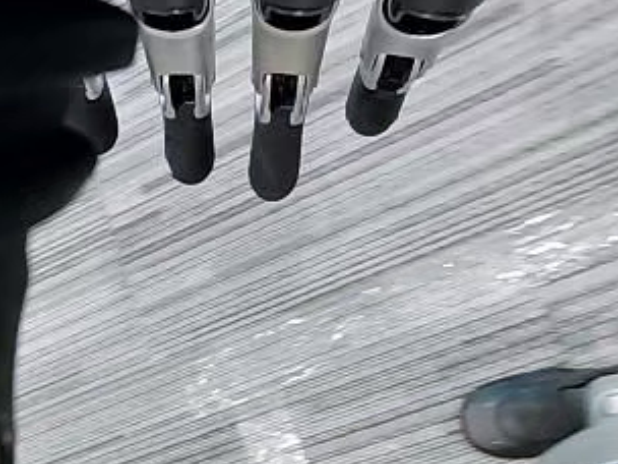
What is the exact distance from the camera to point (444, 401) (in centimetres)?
52.4

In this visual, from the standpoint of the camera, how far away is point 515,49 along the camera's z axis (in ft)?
1.782

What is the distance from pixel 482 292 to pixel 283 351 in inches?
7.00

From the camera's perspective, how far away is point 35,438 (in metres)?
0.616

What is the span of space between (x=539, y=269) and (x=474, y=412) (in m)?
0.125

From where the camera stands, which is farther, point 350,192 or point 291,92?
point 350,192

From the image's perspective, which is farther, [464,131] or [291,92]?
[464,131]

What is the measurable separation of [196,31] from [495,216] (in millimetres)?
446

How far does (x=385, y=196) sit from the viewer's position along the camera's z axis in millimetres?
553

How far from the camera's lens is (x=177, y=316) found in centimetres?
58.7

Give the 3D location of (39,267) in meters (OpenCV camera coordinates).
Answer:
(-0.294, 0.040, 0.636)

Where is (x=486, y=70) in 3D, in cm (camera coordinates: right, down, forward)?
(15.1, -13.9, 54.6)

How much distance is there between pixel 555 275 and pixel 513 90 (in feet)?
0.516

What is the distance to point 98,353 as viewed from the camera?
606mm

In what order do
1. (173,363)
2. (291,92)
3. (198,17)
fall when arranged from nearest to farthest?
(198,17)
(291,92)
(173,363)

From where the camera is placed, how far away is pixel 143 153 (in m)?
0.615

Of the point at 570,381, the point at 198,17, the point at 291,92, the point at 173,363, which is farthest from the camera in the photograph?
the point at 173,363

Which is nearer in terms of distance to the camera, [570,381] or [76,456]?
[570,381]

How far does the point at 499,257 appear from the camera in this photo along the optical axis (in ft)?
1.724

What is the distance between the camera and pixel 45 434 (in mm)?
614

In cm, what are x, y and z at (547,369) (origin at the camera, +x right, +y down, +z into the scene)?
(18.4, 10.8, 51.0)

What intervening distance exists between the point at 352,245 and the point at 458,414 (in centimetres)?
16.2

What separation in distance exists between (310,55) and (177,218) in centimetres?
48.4
